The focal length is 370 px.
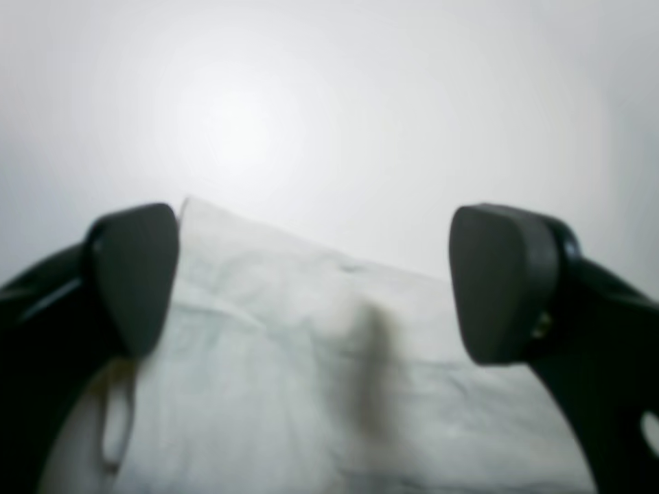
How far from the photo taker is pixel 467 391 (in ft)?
0.61

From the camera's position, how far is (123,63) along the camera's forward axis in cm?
15.1

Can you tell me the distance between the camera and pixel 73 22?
147mm

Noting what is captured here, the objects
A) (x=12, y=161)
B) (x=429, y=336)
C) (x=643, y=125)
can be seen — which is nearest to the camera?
(x=12, y=161)

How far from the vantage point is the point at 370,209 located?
187 millimetres

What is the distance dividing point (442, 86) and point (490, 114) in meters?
0.04

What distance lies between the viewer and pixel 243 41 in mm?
170

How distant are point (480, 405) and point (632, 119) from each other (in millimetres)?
227

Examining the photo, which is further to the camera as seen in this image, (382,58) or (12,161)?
(382,58)

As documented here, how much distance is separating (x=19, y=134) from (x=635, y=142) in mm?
351

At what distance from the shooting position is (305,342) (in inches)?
6.53

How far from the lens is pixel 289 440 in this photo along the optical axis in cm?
15.9

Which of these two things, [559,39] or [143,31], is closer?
[143,31]

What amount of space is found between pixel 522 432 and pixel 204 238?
18.6cm

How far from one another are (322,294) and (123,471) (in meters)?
0.10

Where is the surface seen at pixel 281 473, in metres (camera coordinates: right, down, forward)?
(-0.021, 0.096, 0.156)

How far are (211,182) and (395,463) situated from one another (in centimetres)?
15.1

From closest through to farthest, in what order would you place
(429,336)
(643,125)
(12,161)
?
(12,161) → (429,336) → (643,125)

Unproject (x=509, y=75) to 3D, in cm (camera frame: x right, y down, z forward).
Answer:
(10.7, -10.3, 22.6)

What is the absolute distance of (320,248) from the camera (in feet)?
0.57

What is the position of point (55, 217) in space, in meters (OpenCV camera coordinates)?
(-0.104, -0.011, 0.138)

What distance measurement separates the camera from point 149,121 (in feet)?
0.50
